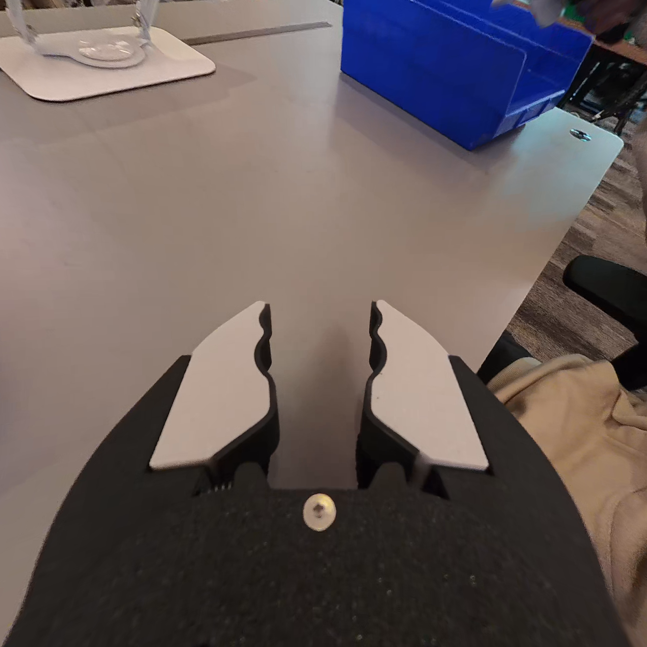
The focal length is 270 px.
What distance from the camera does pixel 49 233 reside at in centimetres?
20.8

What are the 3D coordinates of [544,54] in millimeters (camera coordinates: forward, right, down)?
(400, 325, -397)

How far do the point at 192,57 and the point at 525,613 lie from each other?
1.917ft

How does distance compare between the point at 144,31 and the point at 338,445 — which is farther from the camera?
the point at 144,31

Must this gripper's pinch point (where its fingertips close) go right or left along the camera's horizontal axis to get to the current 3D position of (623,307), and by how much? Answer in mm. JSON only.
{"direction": "right", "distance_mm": 356}

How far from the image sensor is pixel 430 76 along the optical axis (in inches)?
13.87

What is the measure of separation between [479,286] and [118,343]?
286mm

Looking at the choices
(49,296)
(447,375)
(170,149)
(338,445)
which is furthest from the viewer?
(170,149)

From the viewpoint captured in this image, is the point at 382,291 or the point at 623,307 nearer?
the point at 382,291

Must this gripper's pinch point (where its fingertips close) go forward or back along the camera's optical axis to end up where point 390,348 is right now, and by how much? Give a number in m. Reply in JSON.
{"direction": "back", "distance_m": 0.049}

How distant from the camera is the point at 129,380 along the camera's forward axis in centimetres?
16.4

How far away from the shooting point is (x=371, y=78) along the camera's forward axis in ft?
1.36

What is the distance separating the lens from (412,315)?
0.22 meters

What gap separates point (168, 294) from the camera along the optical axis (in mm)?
197

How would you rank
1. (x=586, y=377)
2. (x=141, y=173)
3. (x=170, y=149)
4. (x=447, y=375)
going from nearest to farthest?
(x=447, y=375) → (x=141, y=173) → (x=170, y=149) → (x=586, y=377)

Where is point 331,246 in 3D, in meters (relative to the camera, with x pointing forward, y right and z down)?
(0.245, 0.007, -0.070)

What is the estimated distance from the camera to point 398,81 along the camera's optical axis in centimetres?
38.7

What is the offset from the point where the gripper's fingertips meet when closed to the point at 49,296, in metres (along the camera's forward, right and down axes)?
(0.040, -0.184, -0.009)

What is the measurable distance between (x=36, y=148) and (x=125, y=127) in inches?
3.22

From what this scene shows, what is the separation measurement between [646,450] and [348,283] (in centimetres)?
30.6

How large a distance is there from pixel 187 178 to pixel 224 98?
172 mm

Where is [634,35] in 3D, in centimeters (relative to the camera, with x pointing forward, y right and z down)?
(31.2, 35.8, -33.1)

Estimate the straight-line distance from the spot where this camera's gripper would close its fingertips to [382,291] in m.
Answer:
0.10

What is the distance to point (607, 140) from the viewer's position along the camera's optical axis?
46.2cm

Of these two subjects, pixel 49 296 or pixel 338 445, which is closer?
pixel 338 445

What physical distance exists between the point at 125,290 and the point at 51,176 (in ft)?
0.49

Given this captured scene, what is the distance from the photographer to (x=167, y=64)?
0.36 meters
